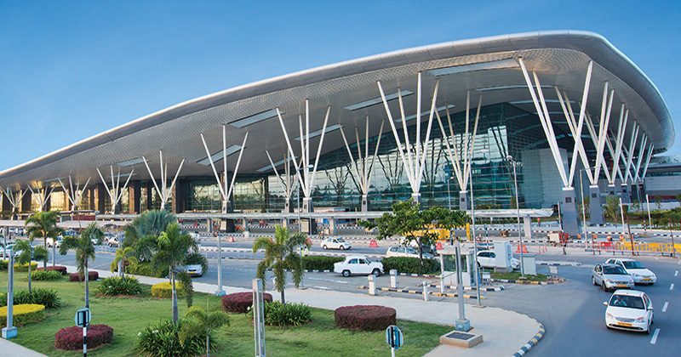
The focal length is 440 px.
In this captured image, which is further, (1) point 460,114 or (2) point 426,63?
(1) point 460,114

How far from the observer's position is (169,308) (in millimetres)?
18594

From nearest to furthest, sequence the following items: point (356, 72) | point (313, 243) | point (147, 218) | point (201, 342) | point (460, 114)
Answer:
point (201, 342) < point (147, 218) < point (356, 72) < point (313, 243) < point (460, 114)

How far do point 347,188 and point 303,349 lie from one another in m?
66.4

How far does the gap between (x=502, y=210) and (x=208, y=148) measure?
4095cm

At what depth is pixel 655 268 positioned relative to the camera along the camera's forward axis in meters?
26.2

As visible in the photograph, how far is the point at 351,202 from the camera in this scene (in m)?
78.1

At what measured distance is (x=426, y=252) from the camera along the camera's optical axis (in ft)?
111

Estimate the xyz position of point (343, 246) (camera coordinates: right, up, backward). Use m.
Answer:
(0.29, -6.56, -42.12)

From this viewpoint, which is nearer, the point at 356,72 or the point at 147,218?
the point at 147,218

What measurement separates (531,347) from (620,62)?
36169 millimetres

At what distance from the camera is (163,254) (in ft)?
48.7

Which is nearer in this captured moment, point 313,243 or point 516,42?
point 516,42

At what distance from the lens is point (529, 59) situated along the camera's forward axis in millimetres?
37906

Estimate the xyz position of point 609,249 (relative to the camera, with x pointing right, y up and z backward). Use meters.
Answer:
(22.05, -5.82, -36.03)

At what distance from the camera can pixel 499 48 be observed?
36531mm

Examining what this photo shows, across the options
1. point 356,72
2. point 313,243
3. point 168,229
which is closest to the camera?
point 168,229

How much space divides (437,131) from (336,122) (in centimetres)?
1606

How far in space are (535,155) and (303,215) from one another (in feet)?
122

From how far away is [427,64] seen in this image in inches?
1606

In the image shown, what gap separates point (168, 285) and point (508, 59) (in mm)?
32972

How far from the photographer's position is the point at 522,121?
63.8m

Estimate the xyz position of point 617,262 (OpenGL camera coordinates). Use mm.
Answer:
(14368, -4348, -22828)
